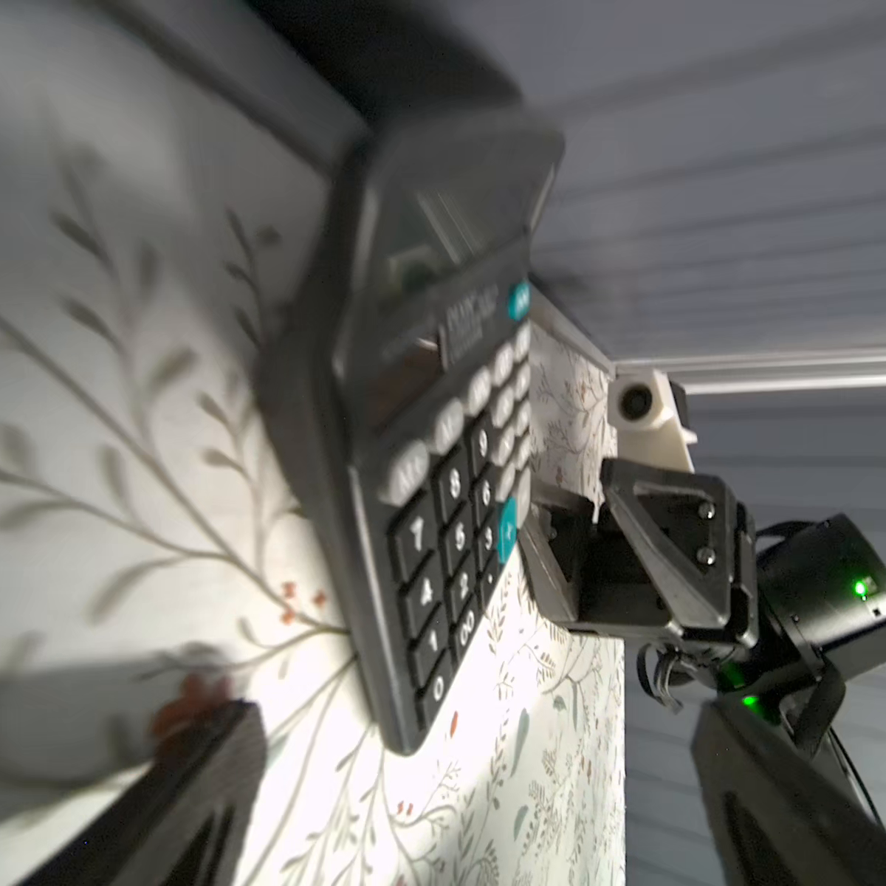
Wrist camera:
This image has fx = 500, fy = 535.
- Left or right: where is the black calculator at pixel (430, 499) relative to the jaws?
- I'd say left.
